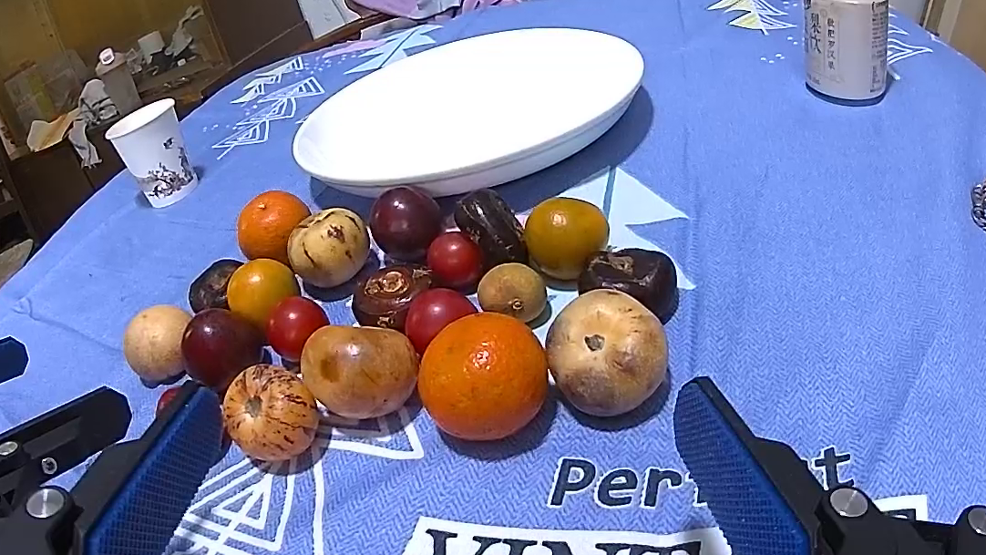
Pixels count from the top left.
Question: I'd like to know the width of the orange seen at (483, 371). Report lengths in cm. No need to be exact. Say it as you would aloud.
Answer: four centimetres

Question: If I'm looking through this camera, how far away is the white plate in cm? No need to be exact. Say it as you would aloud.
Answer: forty-two centimetres

